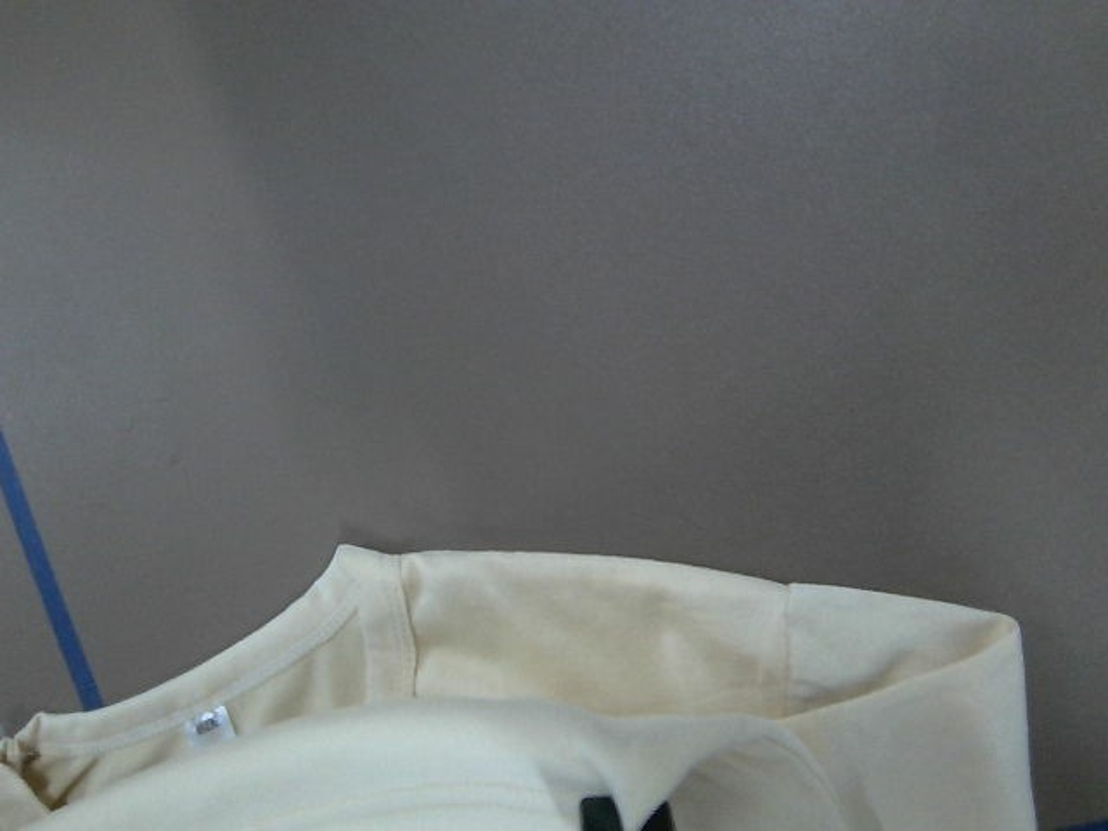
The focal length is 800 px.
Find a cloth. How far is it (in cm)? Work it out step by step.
Position in the image: (537, 648)
Edge pixels: (154, 688), (1024, 688)
Size in the image = 1024 - 154 = 870 px
Physical size ≈ 27.1 cm
Depth = focal length × physical size / size in the image = 800 × 27.1 / 870 = 24.9 cm
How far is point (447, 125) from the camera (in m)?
0.238
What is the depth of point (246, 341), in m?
0.264
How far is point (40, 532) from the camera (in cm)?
29.7
